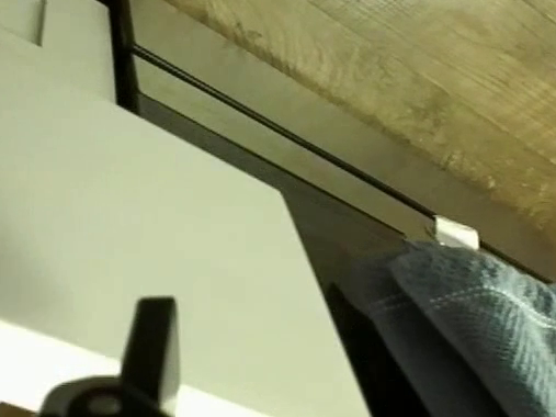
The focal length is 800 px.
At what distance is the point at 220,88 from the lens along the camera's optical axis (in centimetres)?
84.3

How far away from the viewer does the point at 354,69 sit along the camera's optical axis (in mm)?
1119

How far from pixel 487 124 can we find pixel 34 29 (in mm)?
709

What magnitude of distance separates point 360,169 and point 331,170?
0.261 ft

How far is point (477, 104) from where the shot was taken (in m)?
1.185

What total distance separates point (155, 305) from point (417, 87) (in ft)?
3.429

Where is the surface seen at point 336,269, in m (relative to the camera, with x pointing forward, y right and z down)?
(0.643, 0.046, 0.049)

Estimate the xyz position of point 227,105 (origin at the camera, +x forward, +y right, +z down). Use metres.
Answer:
(0.810, -0.051, -0.102)

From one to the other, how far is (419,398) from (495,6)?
764mm

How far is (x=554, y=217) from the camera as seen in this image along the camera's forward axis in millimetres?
1329

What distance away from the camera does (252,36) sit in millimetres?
1063

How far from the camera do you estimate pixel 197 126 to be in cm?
71.6

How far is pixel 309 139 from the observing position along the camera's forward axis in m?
0.894

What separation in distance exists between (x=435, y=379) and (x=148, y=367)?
38.8 centimetres

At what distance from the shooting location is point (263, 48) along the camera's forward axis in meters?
1.075

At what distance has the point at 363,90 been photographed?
1137mm

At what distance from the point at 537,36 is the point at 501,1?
0.081 m

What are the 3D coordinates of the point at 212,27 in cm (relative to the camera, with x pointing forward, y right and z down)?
(104.8, -8.6, -23.2)
